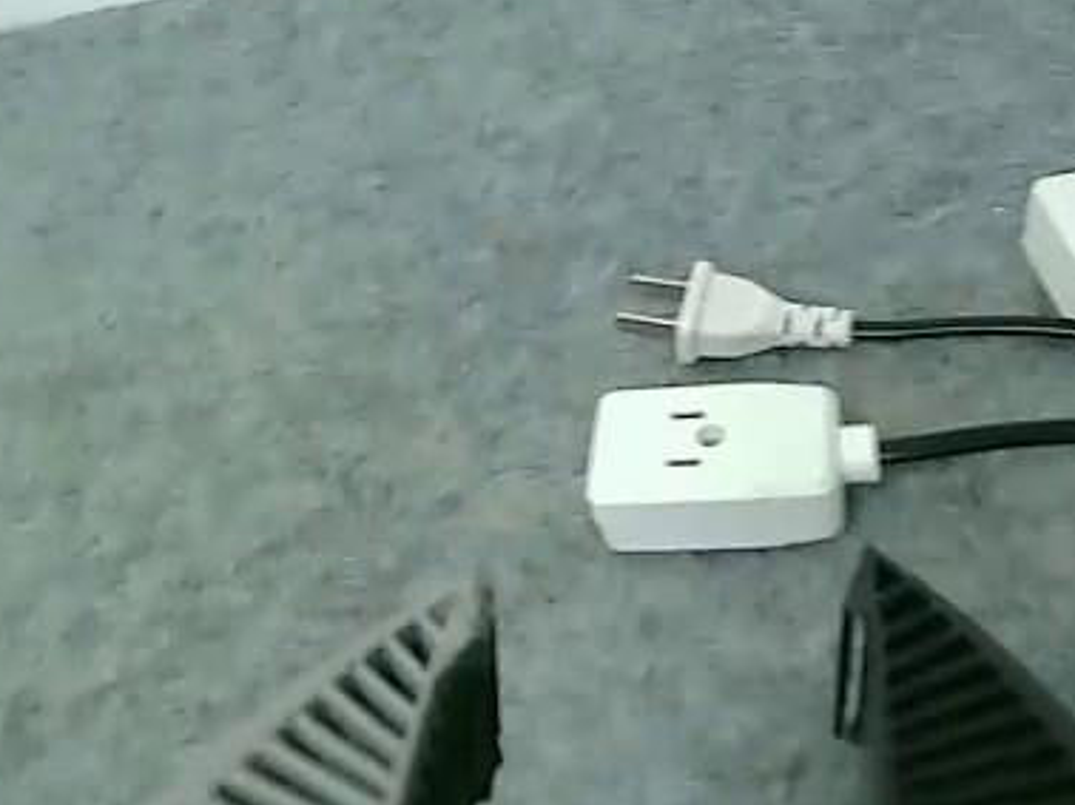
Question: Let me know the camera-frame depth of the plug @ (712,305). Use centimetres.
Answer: It's 29.8 centimetres away.

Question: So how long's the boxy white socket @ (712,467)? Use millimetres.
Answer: I'd guess 59 millimetres.

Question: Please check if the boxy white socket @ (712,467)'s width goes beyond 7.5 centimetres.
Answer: No

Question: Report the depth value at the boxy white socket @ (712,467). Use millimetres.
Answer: About 255 millimetres from the camera.

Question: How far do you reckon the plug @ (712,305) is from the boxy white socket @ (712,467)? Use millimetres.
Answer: They're about 55 millimetres apart.

